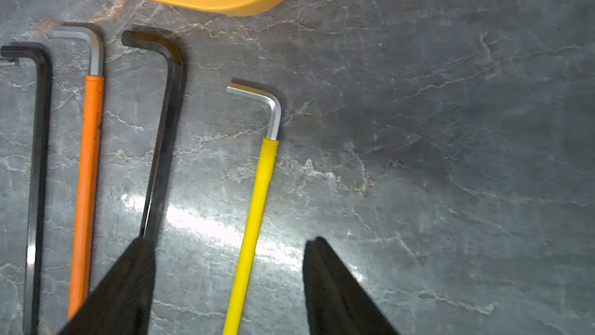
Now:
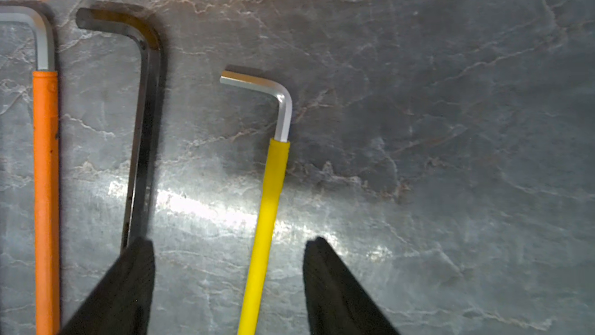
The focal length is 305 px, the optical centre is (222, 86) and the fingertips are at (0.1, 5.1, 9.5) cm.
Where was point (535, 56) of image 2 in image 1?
[475, 82]
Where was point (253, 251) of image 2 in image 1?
[246, 229]
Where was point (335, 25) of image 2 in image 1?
[317, 51]
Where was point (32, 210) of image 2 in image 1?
[75, 186]
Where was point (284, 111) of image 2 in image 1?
[274, 116]
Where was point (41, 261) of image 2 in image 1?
[79, 229]
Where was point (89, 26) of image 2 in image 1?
[131, 44]
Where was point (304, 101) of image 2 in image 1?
[291, 109]
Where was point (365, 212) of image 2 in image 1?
[338, 202]
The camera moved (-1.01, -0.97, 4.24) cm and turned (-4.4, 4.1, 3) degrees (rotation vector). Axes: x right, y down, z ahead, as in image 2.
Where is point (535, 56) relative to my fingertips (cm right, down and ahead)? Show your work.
In image 1: (475, 82)
Lens distortion: small
With the camera's turn undone = (475, 82) rotated by (4.4, -4.1, -3) degrees = (440, 47)
Disparity in x = 440 - 535 = -95 px
Pixels from centre = 440 - 222 = 218 px
Depth = (focal length * move right - pixels from centre * move ahead) / disparity = (305 * (-1.01) - 218 * 4.24) / (-95) = (-308.05 - 924.32) / (-95) = -1232.37 / (-95) = 13.0 cm
Right of the camera = (x - centre x) * depth / focal length = (535 - 222) * 13.0 / 305 = 13.3 cm
Down from the camera = (y - centre y) * depth / focal length = (56 - 86) * 13.0 / 305 = -1.3 cm
From the fingertips = (right, down, depth) - fingertips = (13.3, -1.3, 13.0) - (0.1, 5.1, 9.5) = (13.2, -6.4, 3.5) cm
Between the fingers? no
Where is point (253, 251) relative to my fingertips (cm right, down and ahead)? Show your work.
In image 1: (246, 229)
Lens distortion: small
With the camera's turn undone = (246, 229) rotated by (4.4, -4.1, -3) degrees = (230, 200)
Disparity in y = 200 - 251 = -51 px
Pixels from centre = 200 - 86 = 114 px
Depth = (focal length * move down - pixels from centre * move ahead) / disparity = (305 * (-0.97) - 114 * 4.24) / (-51) = (-295.85 - 483.36) / (-51) = -779.21 / (-51) = 15.3 cm
Right of the camera ≈ 1.5 cm
Down from the camera ≈ 7.7 cm
From the fingertips = (right, down, depth) - fingertips = (1.5, 7.7, 15.3) - (0.1, 5.1, 9.5) = (1.4, 2.6, 5.8) cm
Between the fingers? no
